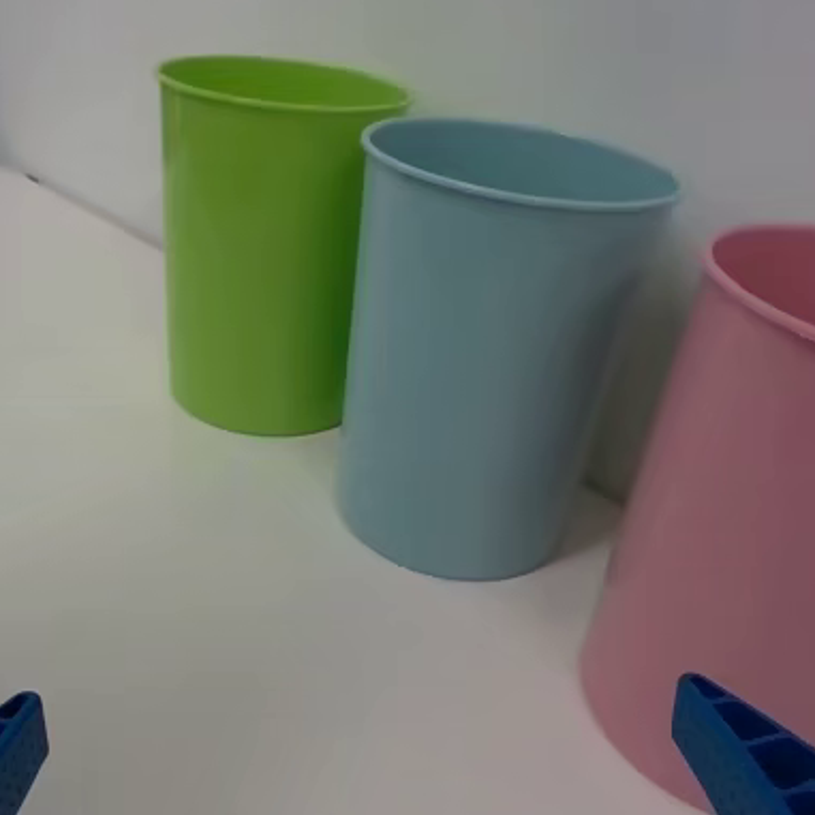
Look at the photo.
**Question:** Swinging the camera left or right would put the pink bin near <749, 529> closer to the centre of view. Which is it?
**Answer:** right

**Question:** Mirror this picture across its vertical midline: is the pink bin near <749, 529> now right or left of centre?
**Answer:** left

